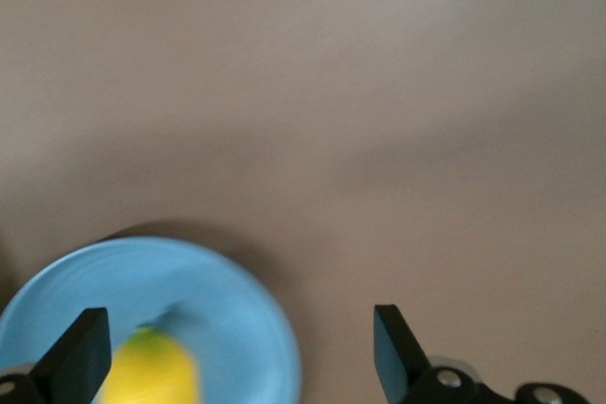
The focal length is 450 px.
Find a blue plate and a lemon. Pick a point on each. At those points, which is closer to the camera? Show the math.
Blue plate: at (204, 300), depth ≈ 30.9 cm
Lemon: at (150, 387), depth ≈ 27.4 cm
Depths: 27.4 < 30.9
Closer: lemon
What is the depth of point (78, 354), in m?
0.124
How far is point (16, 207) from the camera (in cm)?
30.2
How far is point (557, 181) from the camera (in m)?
0.308
